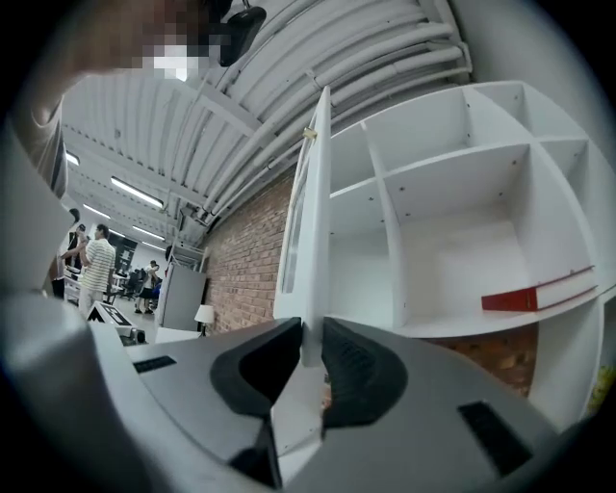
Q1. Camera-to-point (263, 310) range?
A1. Measured from the camera, point (263, 310) is 87.9 cm away.

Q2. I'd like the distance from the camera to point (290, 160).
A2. The distance between the lens and point (290, 160) is 128.4 cm.

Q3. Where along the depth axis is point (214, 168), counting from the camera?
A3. The z-distance from the camera to point (214, 168) is 177.5 cm.

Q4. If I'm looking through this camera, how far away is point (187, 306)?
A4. In this image, the depth of point (187, 306) is roughly 154.4 cm.

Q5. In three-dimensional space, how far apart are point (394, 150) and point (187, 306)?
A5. The 3D distance between point (394, 150) and point (187, 306) comes to 257.1 cm.

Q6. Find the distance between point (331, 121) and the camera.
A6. The distance from the camera to point (331, 121) comes out to 87.5 cm.

